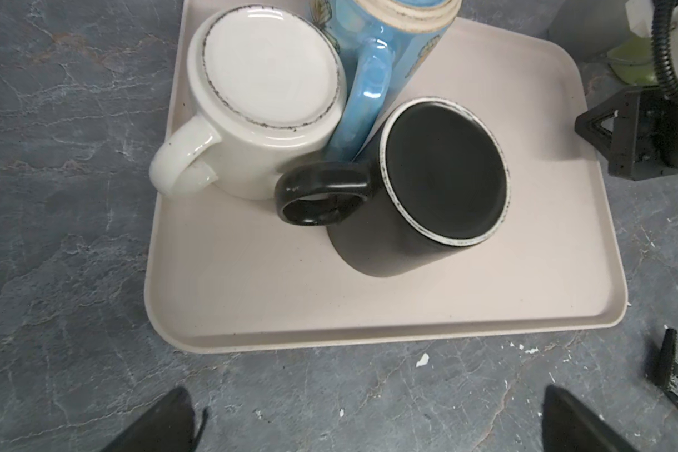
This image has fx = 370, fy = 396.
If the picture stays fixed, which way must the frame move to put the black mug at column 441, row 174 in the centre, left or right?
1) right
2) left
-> 1) right
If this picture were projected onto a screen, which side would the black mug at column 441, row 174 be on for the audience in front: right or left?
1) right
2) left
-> 1) right
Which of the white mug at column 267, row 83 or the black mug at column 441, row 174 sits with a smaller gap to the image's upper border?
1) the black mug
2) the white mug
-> 2) the white mug
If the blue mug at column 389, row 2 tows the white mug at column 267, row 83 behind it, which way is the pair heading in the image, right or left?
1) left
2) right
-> 2) right
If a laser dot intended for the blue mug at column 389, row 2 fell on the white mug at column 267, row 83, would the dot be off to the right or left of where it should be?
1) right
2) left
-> 2) left
